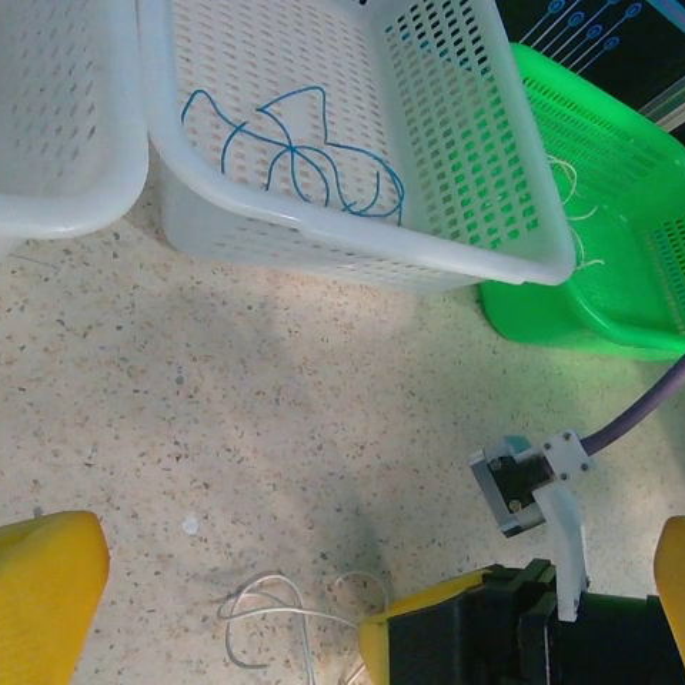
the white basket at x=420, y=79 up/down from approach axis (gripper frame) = up by 2.3 in
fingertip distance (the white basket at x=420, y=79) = 17.3 in
